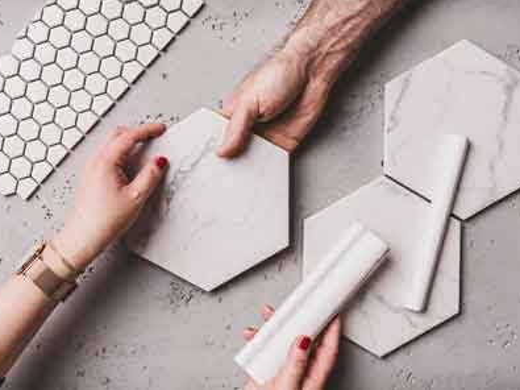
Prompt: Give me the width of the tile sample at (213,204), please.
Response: Approx. 177 millimetres.

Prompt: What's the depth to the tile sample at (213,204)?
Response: Approx. 1106 millimetres.

